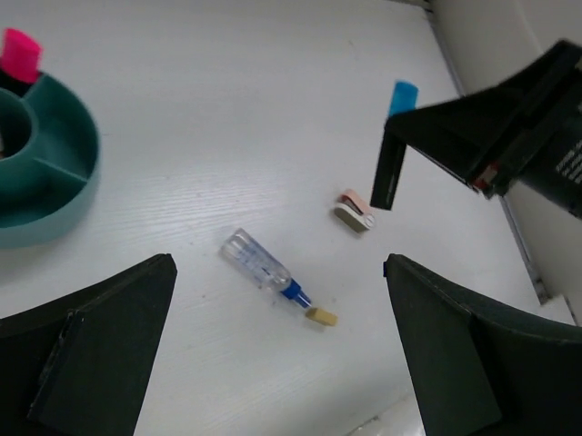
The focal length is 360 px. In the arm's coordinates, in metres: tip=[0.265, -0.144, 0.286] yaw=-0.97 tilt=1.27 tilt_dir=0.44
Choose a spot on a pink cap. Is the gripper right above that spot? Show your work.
Pink cap: at (21, 52)
Going straight down, the gripper lands at: (174, 315)
Offset right in the image: about -0.152 m
Offset up in the image: about 0.183 m
Image right, in the arm's axes = (cos(yaw), sin(yaw)) = (cos(-0.97), sin(-0.97)) = (0.565, -0.825)
Image up, in the arm's axes = (-sin(yaw), cos(yaw)) = (0.825, 0.565)
Move = offset right * image right + offset up * image up = -0.152 * (0.565, -0.825) + 0.183 * (0.825, 0.565) = (0.065, 0.229) m
Target = tip + move = (0.265, -0.144) + (0.065, 0.229) = (0.330, 0.085) m
Length of the move = sqrt(0.065^2 + 0.229^2) = 0.238 m
Lined up (within 0.02 m)? 0.238 >= 0.02, so no
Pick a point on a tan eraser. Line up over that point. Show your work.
Tan eraser: at (316, 313)
Going straight down, the gripper lands at: (174, 315)
Offset right in the image: about 0.169 m
Offset up in the image: about 0.006 m
Image right, in the arm's axes = (cos(yaw), sin(yaw)) = (cos(-0.97), sin(-0.97)) = (0.565, -0.825)
Image up, in the arm's axes = (-sin(yaw), cos(yaw)) = (0.825, 0.565)
Move = offset right * image right + offset up * image up = 0.169 * (0.565, -0.825) + 0.006 * (0.825, 0.565) = (0.100, -0.136) m
Target = tip + move = (0.265, -0.144) + (0.100, -0.136) = (0.365, -0.280) m
Length of the move = sqrt(0.100^2 + (-0.136)^2) = 0.169 m
Lined up already (within 0.02 m)? 0.169 >= 0.02, so no
